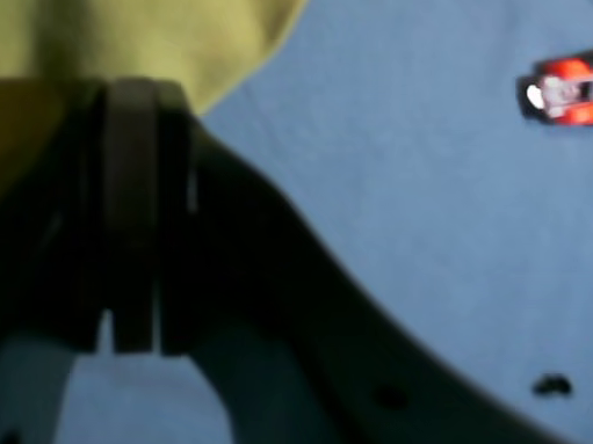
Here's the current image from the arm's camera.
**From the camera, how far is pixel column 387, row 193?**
About 25.7 cm.

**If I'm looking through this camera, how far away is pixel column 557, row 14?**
Pixel column 557, row 14 sits about 33.3 cm away.

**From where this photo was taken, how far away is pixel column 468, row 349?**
It's 28.8 cm away.

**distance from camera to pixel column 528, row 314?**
Roughly 31.6 cm from the viewpoint.

